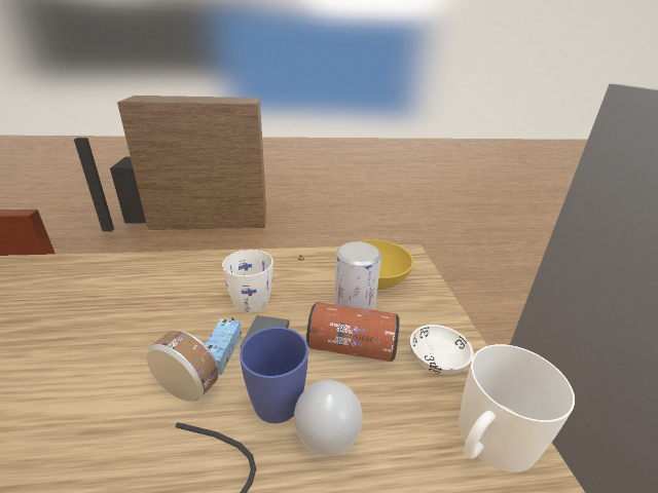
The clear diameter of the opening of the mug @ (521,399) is 9.4 centimeters.
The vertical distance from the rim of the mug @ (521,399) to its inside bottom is 9.0 centimeters.
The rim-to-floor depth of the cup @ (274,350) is 8.4 centimeters.
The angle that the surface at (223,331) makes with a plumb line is 90 degrees.
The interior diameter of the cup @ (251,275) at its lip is 7.6 centimeters.
